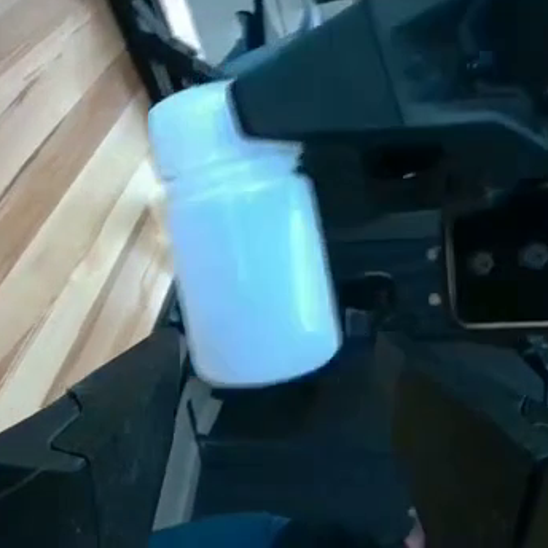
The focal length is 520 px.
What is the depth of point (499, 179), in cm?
13.3
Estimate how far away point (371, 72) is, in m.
0.11
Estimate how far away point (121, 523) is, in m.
0.07
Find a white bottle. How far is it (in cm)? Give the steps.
Position in the image: (242, 215)
Edges: (214, 82), (273, 383)
Apparent size = sqrt((273 - 214)**2 + (383 - 82)**2) = 307 px
Real size ~ 6.4 cm
Depth = focal length * real size / apparent size = 520 * 6.4 / 307 = 10.8 cm
